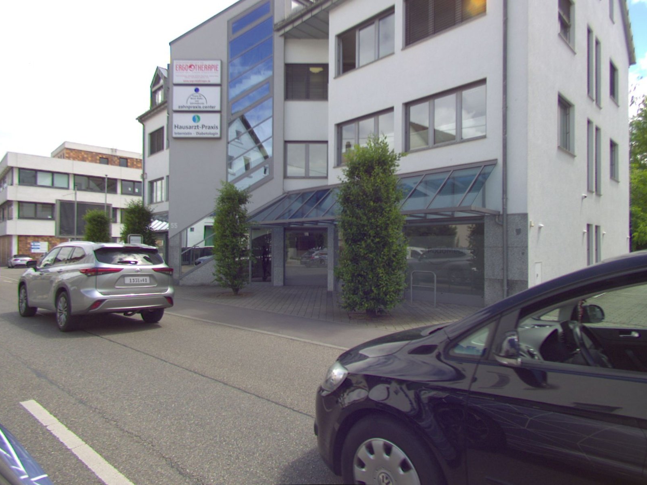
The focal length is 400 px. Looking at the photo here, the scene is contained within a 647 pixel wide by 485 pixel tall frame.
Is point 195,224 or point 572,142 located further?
point 195,224

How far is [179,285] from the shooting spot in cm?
809

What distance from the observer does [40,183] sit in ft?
152

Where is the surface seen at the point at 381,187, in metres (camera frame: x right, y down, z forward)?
(1.28, -1.16, 8.78)

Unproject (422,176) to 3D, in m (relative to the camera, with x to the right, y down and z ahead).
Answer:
(2.99, -1.93, 12.14)

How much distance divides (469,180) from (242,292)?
28.2ft

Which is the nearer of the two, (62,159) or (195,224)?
(195,224)

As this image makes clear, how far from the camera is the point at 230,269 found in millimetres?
13540

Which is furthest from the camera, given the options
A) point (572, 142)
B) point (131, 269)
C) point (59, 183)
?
point (59, 183)

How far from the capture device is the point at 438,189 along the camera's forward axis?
11576 mm

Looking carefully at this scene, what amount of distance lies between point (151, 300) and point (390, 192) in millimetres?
5356

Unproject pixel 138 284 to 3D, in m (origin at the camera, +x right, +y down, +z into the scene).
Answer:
(-3.44, 0.76, 7.53)

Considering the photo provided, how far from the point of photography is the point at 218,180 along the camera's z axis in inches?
657

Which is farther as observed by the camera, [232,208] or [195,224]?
[195,224]

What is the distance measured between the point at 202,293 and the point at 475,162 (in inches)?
391

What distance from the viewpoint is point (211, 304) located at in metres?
11.6

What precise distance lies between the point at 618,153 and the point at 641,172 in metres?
12.4

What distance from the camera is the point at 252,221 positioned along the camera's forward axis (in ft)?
44.6

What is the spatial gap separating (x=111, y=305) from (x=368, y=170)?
227 inches

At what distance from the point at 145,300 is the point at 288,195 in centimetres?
966

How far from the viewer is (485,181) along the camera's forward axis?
10.4m

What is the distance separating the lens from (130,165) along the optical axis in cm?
5525

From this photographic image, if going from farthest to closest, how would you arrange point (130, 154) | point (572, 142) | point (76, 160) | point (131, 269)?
point (130, 154)
point (76, 160)
point (572, 142)
point (131, 269)
